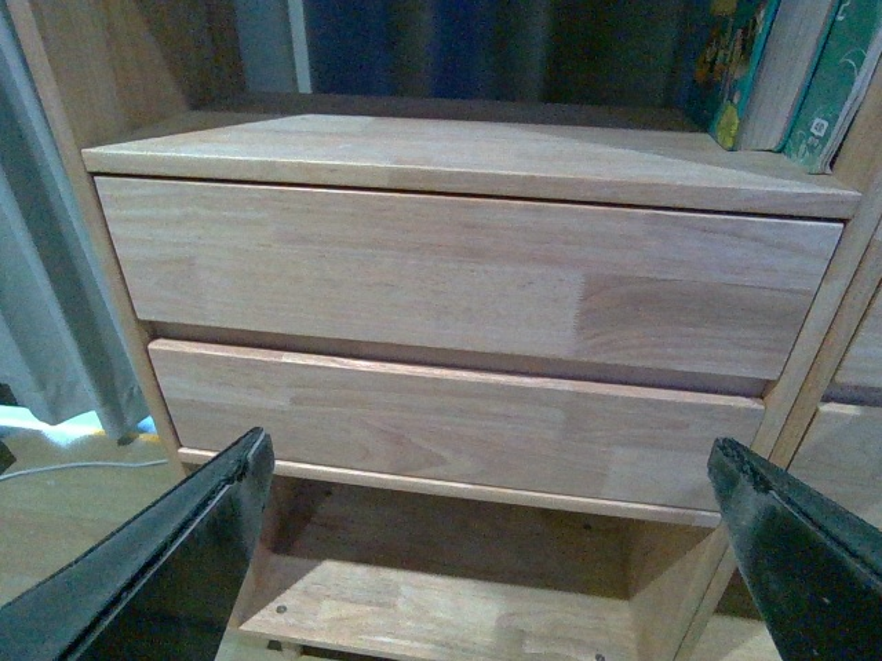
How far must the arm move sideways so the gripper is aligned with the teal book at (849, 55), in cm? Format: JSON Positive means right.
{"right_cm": 26}
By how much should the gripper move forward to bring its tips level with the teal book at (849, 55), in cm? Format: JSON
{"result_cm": 33}
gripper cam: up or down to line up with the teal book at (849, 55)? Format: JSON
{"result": "up"}
